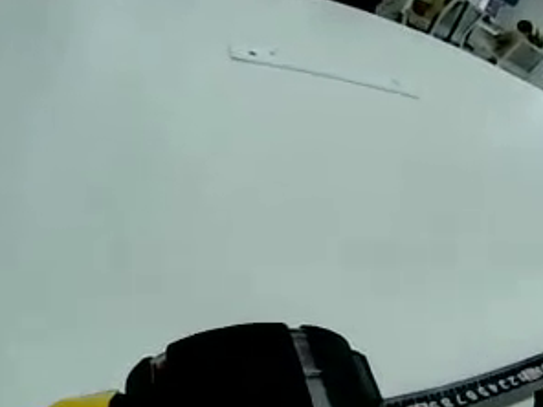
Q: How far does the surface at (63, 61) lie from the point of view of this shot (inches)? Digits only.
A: 13.7
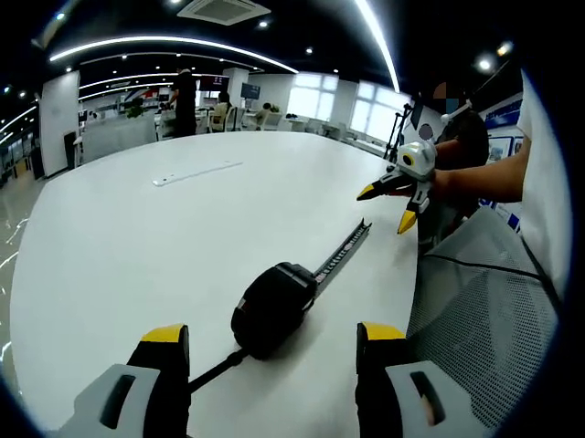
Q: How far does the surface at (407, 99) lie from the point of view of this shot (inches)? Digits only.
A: 145.3
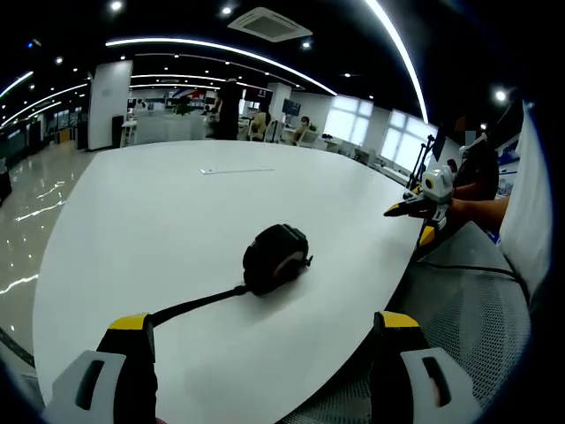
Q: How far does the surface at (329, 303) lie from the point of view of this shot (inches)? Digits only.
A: 9.7
